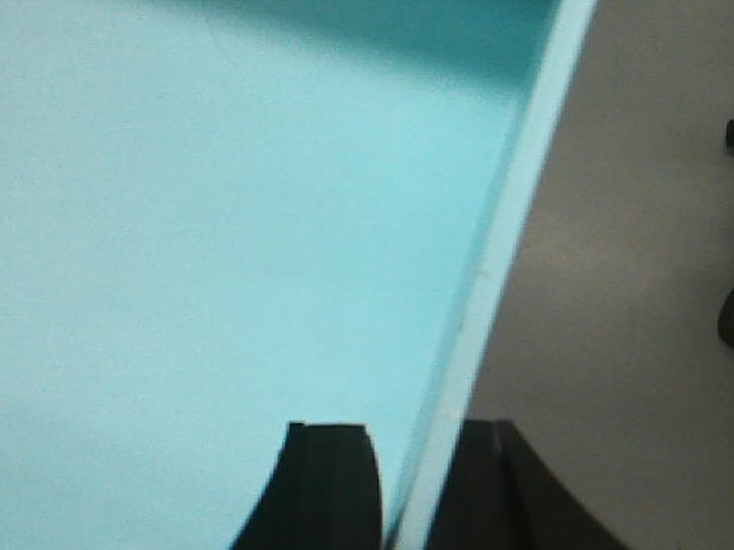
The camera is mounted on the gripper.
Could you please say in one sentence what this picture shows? It shows a close view of the edge of a light blue, tray-like object, with dark gripper fingers on both sides of its rim.
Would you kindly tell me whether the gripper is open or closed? It looks at least partly open.
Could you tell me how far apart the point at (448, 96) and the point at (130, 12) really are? Roughly 9.6 cm in a straight line.
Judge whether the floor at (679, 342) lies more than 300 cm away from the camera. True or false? False
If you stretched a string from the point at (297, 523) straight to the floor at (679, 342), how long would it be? About 138.0 cm, straight-line.
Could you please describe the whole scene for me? A smooth, light blue surface fills the left side of the photo, with a pale raised rim running diagonally along its right edge. Beyond the rim is a plain grey-brown area, with small parts of dark objects at the far right. Two dark gripper fingers reach up from the bottom, one on each side of the rim.
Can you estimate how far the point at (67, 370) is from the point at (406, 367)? They're about 9.6 cm apart.
